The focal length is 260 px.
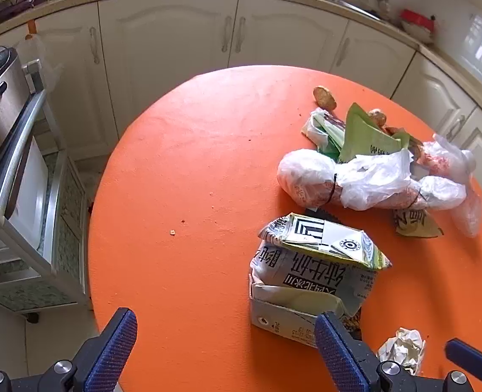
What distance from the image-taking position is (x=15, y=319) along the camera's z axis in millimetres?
691

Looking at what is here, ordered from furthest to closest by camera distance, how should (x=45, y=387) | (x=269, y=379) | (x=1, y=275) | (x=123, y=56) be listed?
1. (x=123, y=56)
2. (x=1, y=275)
3. (x=269, y=379)
4. (x=45, y=387)

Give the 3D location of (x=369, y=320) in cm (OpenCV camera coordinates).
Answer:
(11.3, 10.2, 19.5)

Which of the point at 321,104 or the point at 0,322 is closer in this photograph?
the point at 321,104

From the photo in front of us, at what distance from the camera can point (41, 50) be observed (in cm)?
64.8

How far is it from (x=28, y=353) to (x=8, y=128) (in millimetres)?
864

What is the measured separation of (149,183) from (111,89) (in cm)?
89.6

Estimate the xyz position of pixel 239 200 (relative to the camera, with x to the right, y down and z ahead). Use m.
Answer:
(-0.001, 0.005, 0.248)

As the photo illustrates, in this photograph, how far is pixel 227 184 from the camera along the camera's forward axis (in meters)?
0.257

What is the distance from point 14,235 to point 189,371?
52.4 cm

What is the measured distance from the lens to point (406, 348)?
0.489 ft

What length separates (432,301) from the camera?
213 mm

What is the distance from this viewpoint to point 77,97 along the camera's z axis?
0.885 m

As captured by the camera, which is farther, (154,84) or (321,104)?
(154,84)

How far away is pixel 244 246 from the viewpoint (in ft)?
0.729

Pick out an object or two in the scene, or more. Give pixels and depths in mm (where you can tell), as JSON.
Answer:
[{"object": "crushed milk carton", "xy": [309, 277]}, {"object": "round orange table", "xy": [189, 200], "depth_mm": 240}]

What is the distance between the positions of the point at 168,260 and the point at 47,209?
0.688 metres

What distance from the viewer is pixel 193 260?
20.6 centimetres
